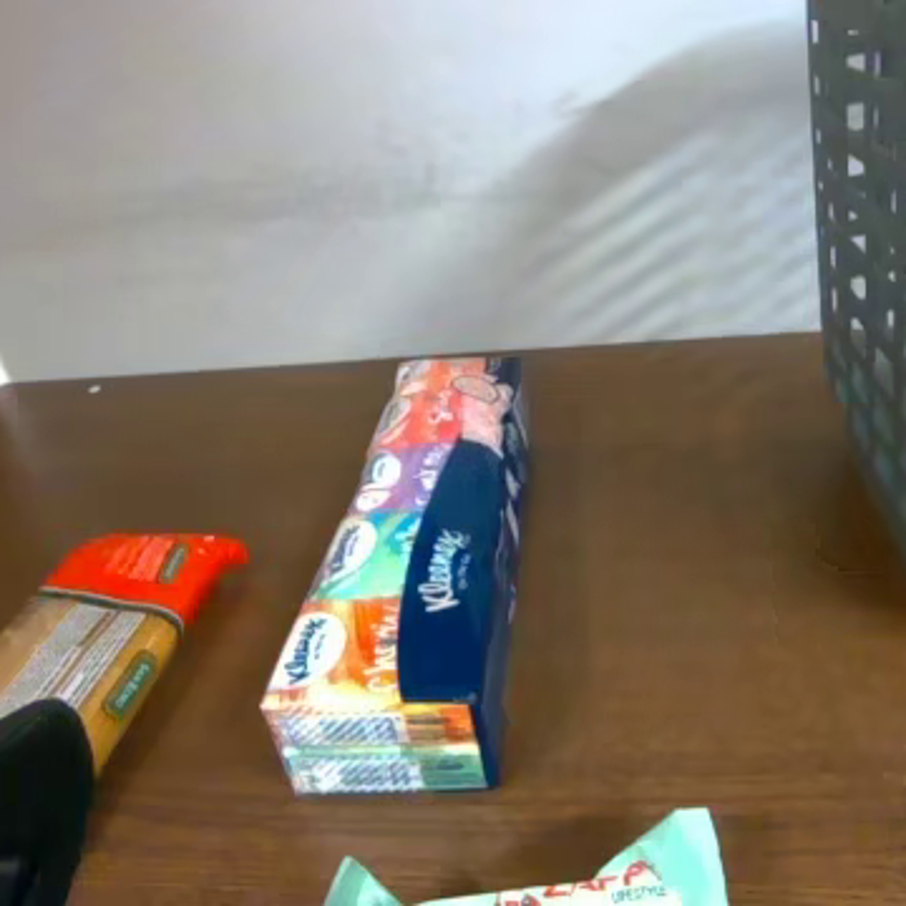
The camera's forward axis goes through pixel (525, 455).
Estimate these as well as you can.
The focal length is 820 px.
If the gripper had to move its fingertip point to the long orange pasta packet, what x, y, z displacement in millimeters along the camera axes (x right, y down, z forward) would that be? (-181, 49, 231)
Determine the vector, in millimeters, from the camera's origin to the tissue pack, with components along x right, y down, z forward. (-42, 50, 301)
